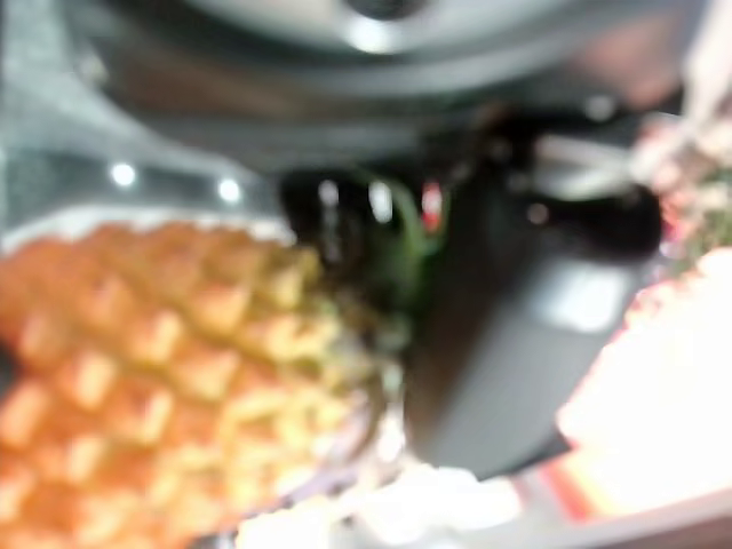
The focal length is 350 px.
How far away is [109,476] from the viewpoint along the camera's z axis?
0.245ft

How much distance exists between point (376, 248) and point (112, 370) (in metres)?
0.066

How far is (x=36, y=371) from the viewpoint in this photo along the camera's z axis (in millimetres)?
74

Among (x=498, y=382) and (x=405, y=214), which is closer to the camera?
(x=498, y=382)

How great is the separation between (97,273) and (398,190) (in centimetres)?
7.6

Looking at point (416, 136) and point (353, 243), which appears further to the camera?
point (353, 243)

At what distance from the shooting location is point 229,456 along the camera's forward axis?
8.5cm

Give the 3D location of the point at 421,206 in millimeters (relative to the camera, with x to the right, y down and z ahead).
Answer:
(10, -21, 90)

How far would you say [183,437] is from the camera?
0.080m

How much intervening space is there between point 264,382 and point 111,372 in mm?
32

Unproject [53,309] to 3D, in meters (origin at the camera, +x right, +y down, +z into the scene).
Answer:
(-0.075, 0.005, 0.079)

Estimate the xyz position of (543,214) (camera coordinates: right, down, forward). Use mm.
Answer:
(21, -10, 46)

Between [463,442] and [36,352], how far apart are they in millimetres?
93

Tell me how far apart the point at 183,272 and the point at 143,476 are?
0.047 meters

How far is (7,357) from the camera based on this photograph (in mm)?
74

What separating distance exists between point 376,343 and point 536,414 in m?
0.043

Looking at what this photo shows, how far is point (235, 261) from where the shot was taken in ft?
0.291

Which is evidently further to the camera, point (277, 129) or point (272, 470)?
point (272, 470)

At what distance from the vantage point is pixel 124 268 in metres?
0.085

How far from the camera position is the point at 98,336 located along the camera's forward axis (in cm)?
7.8

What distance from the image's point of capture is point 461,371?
69 mm
